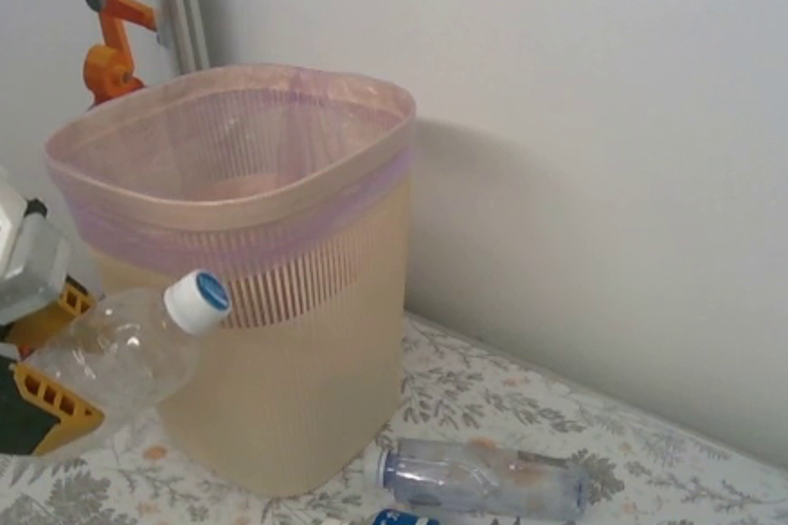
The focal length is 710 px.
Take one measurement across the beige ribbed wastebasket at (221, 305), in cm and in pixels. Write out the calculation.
True size ≈ 37.0 cm
Opposite edges: (213, 471), (233, 67)
Size in pixels = √((233 − 213)² + (471 − 67)²) = 404 px
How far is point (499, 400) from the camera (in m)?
0.716
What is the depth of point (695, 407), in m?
0.704
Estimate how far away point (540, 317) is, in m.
0.776
